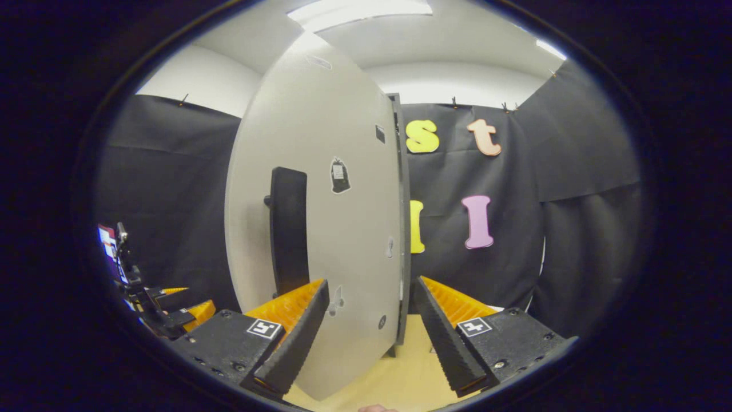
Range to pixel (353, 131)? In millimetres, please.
Roughly 277 millimetres from the viewpoint.
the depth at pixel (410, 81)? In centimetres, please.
97.3 centimetres, roughly.
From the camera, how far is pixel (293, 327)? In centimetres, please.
About 7.7 centimetres from the camera.
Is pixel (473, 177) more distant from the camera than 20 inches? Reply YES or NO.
YES.
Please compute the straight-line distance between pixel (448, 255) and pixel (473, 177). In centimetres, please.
About 46.5 centimetres.
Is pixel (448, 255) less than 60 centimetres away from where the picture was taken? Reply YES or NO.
NO.
